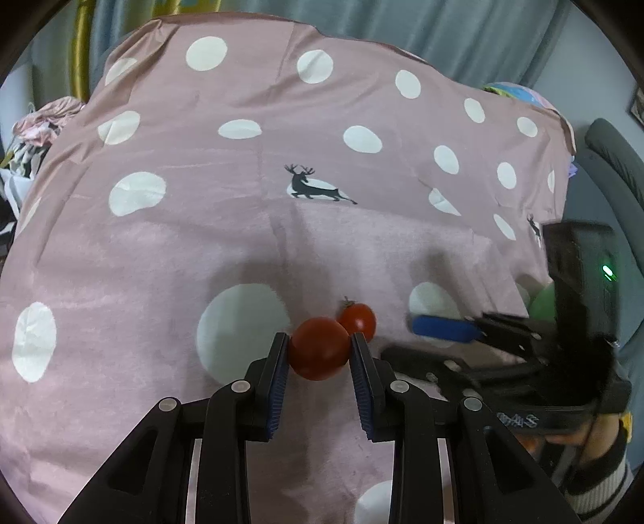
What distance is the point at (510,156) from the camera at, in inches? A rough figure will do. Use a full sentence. In this image, the depth of the point at (510,156) is roughly 17 in.
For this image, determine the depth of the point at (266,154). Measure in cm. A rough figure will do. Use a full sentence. The point at (266,154) is at a depth of 29 cm.
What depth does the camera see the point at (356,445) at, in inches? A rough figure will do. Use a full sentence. The camera sees the point at (356,445) at a depth of 6 in.
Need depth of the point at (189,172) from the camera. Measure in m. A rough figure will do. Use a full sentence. The estimated depth of the point at (189,172) from the camera is 0.24 m.
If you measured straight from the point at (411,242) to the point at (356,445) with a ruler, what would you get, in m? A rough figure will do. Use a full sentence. Between the point at (411,242) and the point at (356,445), the distance is 0.20 m.
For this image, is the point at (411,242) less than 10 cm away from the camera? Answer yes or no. No.
